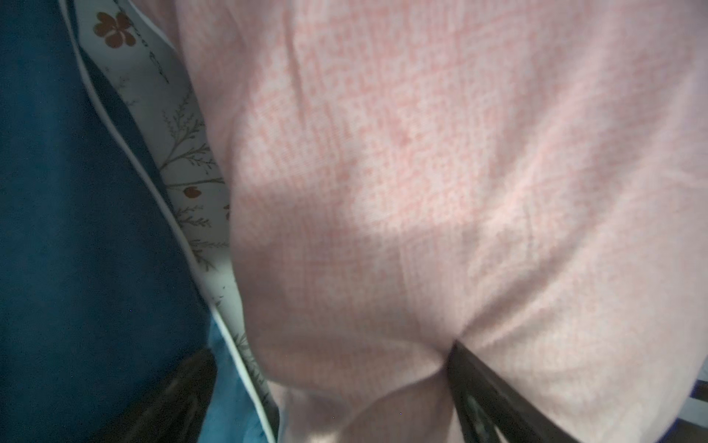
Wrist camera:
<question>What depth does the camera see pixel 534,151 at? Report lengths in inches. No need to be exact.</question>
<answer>3 inches</answer>
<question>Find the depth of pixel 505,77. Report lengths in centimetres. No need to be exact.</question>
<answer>6 centimetres</answer>
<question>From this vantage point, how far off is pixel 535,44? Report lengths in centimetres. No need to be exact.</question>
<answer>6 centimetres</answer>
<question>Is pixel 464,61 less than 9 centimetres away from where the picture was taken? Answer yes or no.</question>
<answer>Yes</answer>
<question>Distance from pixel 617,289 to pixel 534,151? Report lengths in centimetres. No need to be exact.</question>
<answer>6 centimetres</answer>
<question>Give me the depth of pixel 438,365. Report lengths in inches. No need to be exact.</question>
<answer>4 inches</answer>
